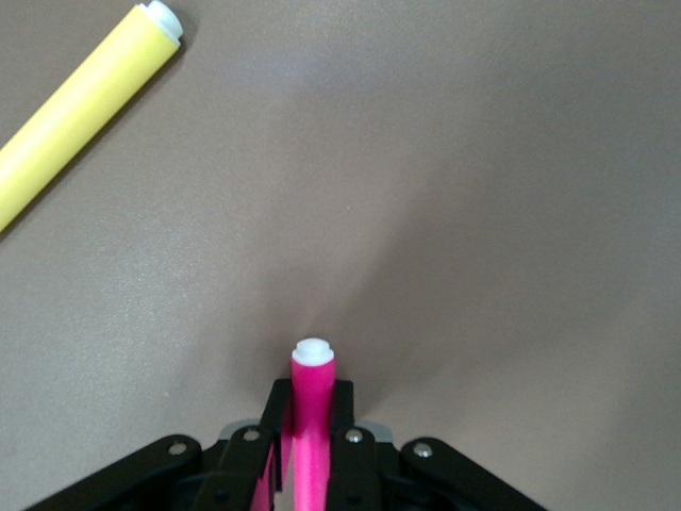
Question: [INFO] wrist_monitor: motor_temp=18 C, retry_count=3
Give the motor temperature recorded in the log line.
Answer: 18 C

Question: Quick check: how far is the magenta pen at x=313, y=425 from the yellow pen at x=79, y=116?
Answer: ~128 mm

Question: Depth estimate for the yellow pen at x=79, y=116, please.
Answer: About 128 mm from the camera.

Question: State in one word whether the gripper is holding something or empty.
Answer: Holding

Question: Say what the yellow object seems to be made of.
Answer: Plastic, by the look of it

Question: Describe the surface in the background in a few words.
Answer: A plain, smooth grey surface

